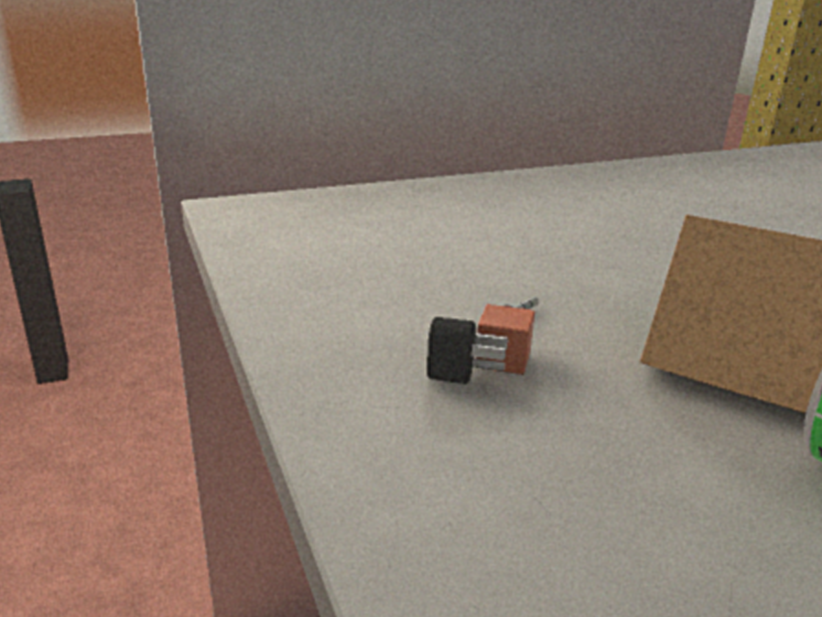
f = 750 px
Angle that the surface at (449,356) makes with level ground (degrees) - 90°
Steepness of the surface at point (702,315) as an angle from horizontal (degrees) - 65°
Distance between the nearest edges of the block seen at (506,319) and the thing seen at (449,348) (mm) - 4 millimeters
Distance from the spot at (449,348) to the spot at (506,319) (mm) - 45 millimeters
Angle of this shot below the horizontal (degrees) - 25°
